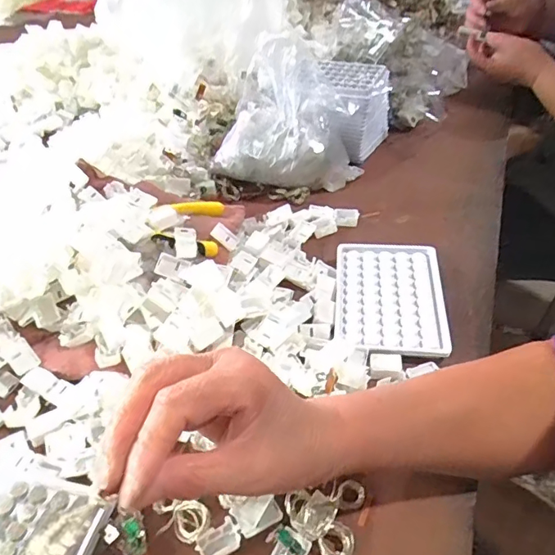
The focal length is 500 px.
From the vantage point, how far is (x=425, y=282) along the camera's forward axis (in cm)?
46.9

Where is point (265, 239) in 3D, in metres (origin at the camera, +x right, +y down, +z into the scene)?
(-0.012, -0.038, 0.496)

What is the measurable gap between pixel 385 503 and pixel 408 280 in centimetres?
20.9

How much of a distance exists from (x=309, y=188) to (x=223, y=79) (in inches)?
10.01

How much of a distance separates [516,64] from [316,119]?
0.375m

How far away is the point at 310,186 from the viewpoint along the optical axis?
0.601m

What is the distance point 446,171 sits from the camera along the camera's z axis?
61.1 centimetres

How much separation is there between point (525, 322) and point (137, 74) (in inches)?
48.30

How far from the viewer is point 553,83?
0.758 metres

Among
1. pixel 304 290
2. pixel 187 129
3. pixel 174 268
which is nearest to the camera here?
pixel 174 268

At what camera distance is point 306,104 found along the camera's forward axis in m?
0.582

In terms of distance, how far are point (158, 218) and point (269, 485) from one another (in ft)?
1.010

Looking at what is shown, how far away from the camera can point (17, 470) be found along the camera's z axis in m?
0.355

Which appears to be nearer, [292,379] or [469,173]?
[292,379]

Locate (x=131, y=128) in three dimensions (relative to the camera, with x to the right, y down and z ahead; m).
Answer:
(-0.210, -0.214, 0.721)

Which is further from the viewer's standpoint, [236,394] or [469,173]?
[469,173]

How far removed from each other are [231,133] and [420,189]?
238 mm

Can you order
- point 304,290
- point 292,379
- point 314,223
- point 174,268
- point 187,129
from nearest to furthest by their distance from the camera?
point 292,379
point 174,268
point 304,290
point 314,223
point 187,129

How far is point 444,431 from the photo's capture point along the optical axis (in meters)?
0.307

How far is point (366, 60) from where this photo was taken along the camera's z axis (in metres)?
0.667

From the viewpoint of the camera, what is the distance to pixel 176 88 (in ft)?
2.340

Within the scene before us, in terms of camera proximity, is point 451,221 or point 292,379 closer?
point 292,379

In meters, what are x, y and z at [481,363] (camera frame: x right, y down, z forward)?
(0.140, 0.059, 0.345)
